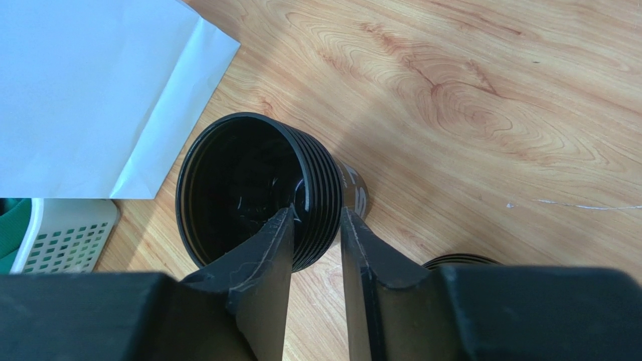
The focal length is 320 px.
(1) Distance of pixel column 426, row 71 from the lens? Roughly is fine. Use a full sentence.
Solution: By my estimate, pixel column 426, row 71 is 25 centimetres from the camera.
(2) What's the range from the camera to pixel column 294, row 62? Roughly is fine. Tell me briefly.
Solution: The depth of pixel column 294, row 62 is 31 centimetres.
(3) camera to pixel column 366, row 49 distance pls
Roughly is fine. Use a full sentence.
Solution: The distance from the camera to pixel column 366, row 49 is 28 centimetres.
(4) What depth would a depth sensor at the camera report for pixel column 123, row 65? Roughly is fine. Use a full sentence.
Solution: Pixel column 123, row 65 appears at a camera distance of 27 centimetres.
(5) Can you tell me whether pixel column 375, row 170 or pixel column 288, row 52 is closer to the camera? Use a full sentence.
Solution: Of pixel column 375, row 170 and pixel column 288, row 52, the camera is closer to pixel column 375, row 170.
